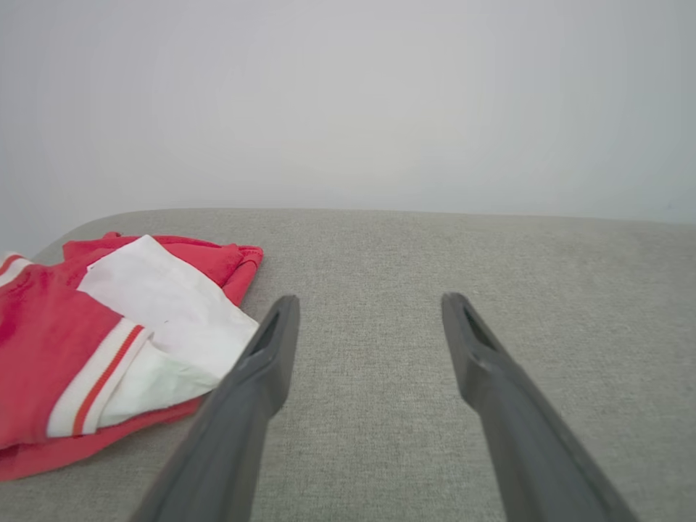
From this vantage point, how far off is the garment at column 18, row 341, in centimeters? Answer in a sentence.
The range from the camera to the garment at column 18, row 341 is 17.8 centimeters.

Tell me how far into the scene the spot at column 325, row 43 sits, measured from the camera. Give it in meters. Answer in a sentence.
The spot at column 325, row 43 appears at a camera distance of 0.473 meters.

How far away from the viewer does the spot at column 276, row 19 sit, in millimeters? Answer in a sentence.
From the viewpoint of this photo, the spot at column 276, row 19 is 458 millimeters away.

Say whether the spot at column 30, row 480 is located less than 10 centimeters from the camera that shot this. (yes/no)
no

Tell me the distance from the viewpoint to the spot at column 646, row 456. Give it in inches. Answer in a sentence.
The camera is separated from the spot at column 646, row 456 by 7.3 inches.

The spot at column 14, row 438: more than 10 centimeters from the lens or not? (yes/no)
yes

